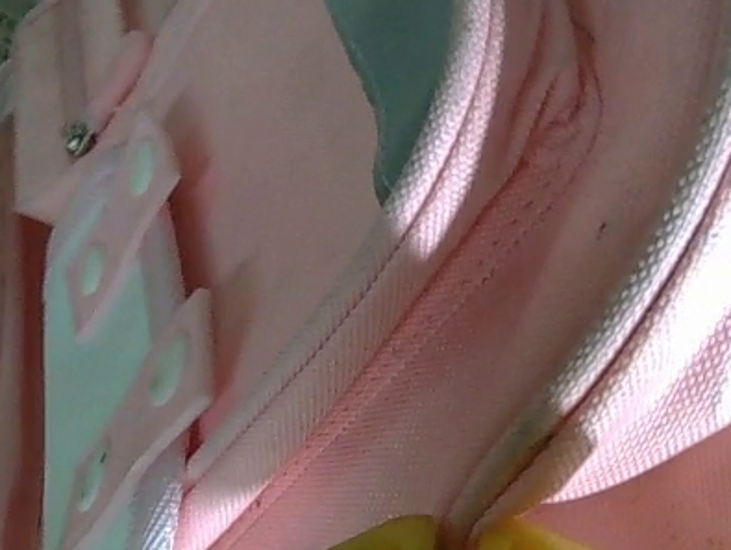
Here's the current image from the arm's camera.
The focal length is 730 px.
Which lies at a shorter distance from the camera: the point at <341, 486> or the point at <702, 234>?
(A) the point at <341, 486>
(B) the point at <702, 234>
(B) the point at <702, 234>

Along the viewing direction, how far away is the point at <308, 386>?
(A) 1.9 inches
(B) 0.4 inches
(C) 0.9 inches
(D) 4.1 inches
(D) 4.1 inches

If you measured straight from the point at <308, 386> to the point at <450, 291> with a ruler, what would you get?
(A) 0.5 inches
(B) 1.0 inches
(B) 1.0 inches

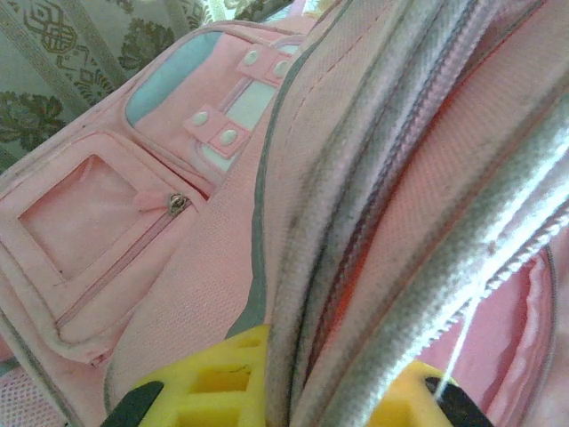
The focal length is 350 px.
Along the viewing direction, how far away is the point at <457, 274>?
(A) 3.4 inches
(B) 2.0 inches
(B) 2.0 inches

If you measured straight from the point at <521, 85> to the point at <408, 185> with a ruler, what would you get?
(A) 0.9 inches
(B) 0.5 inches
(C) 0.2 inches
(A) 0.9 inches

